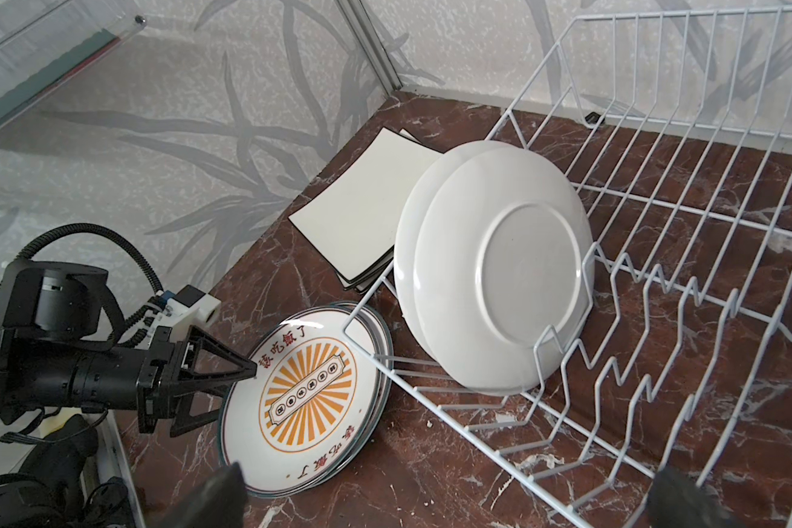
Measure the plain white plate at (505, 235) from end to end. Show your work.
True size ≈ 19.0 cm
Endpoints: (465, 386), (539, 156)
Size in the image = √((539 - 465)² + (386 - 156)²) = 242 px
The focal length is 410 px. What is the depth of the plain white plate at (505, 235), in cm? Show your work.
Depth = focal length · true size / size in the image = 410 · 19.0 / 242 = 32.2 cm
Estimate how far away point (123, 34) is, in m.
0.49
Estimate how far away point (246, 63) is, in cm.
68.9
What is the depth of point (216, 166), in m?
0.71
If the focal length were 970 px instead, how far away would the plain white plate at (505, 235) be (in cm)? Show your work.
Depth = focal length · true size / size in the image = 970 · 19.0 / 242 = 76.2 cm
